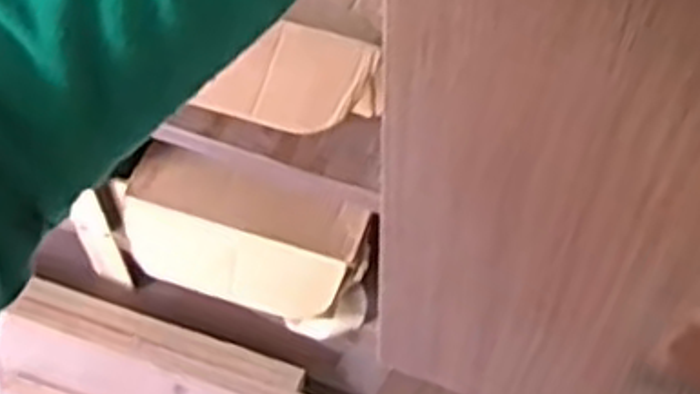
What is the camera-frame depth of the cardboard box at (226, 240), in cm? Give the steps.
Edges: (111, 184), (363, 278)
True size across the line of sight ≈ 23.0 cm
Size in pixels = √((363 − 111)² + (278 − 184)²) = 269 px
Focal length ≈ 1080 px
Depth = focal length × true size ÷ size in pixels = 1080 × 23.0 ÷ 269 = 92.3 cm
